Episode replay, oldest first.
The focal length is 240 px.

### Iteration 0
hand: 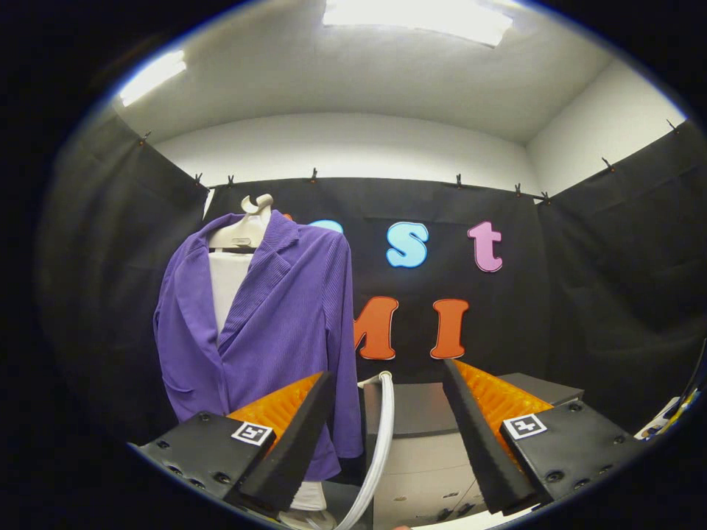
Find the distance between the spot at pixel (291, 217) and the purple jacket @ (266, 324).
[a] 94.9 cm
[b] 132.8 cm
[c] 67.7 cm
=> [a]
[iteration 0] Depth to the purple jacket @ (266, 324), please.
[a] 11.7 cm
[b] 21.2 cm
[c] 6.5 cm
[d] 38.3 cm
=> [d]
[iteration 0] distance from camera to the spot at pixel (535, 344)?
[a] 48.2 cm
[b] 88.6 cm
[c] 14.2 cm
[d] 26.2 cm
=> [b]

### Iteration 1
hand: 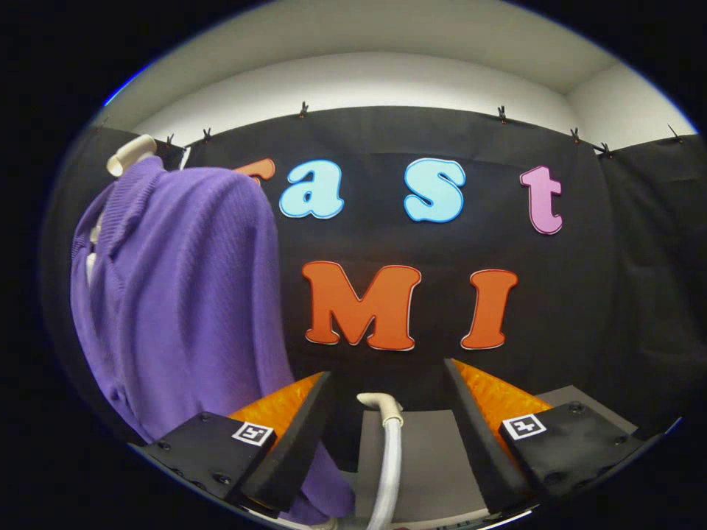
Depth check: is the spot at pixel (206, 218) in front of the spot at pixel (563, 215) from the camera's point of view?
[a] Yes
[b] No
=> [a]
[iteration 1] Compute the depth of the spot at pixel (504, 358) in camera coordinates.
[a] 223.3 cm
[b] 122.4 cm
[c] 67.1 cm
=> [c]

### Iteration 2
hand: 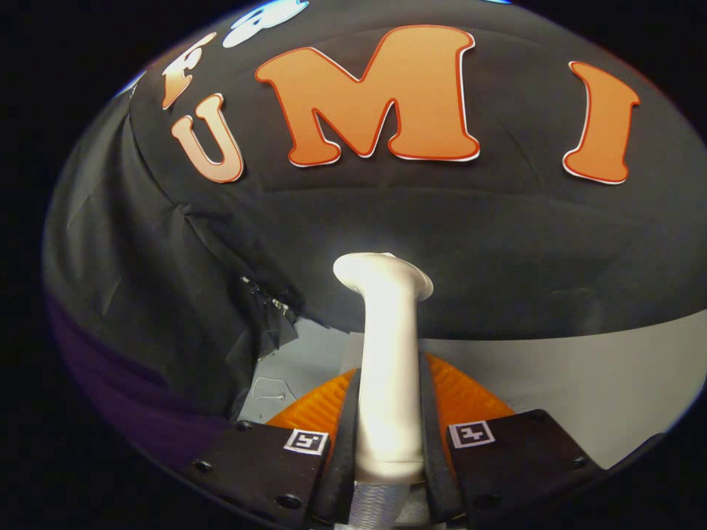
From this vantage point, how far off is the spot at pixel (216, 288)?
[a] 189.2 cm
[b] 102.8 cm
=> [b]

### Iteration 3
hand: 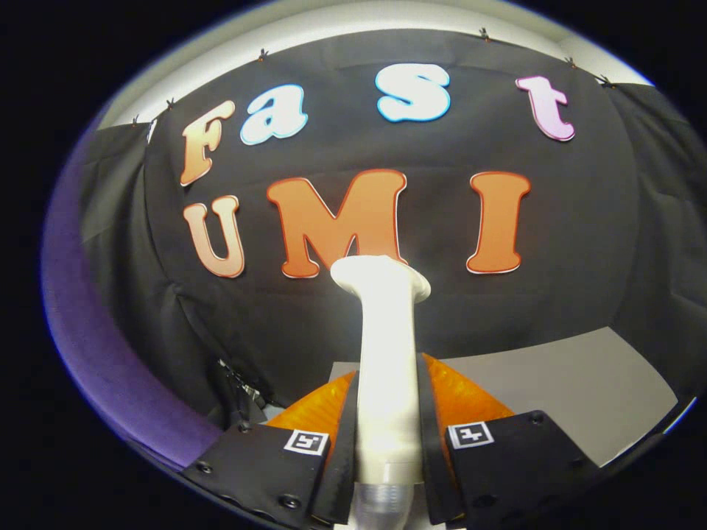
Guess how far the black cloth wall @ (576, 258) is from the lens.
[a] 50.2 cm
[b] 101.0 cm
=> [a]
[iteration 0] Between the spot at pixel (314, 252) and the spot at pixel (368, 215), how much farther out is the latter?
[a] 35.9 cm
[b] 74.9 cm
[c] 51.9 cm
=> [b]
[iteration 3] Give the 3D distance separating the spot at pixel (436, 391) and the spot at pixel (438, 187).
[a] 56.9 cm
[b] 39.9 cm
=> [a]
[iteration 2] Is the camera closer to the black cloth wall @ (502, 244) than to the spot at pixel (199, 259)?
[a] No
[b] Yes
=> [b]
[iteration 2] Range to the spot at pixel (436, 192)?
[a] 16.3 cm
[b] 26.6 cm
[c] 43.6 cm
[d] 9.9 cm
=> [c]
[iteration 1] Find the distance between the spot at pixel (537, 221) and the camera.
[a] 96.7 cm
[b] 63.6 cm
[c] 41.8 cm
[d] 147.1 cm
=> [b]
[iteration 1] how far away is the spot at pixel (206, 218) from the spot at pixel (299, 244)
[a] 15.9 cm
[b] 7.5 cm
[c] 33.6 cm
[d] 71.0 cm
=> [d]
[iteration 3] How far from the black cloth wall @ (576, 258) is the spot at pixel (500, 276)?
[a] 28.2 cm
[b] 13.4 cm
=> [a]
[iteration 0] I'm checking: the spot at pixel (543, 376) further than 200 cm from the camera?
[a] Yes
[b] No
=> [b]
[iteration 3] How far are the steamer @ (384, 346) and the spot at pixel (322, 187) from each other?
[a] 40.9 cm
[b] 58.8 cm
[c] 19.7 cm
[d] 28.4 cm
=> [b]
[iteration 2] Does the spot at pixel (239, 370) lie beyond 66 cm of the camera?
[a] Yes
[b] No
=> [a]
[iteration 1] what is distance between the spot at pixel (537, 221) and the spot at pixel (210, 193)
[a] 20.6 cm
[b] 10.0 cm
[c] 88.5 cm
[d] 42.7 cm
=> [c]
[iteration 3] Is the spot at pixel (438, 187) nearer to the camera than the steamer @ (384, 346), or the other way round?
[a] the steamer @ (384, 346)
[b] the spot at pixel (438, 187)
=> [a]
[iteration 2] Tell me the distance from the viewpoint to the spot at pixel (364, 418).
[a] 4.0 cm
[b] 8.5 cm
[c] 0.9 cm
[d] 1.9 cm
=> [b]
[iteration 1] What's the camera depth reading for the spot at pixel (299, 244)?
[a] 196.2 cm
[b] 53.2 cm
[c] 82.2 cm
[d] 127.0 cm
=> [c]
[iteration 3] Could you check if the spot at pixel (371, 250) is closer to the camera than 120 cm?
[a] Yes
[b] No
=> [a]
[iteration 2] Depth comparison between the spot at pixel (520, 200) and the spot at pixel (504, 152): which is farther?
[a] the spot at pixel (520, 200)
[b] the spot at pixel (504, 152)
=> [a]
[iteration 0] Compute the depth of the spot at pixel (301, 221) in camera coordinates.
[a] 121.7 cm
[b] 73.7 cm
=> [a]
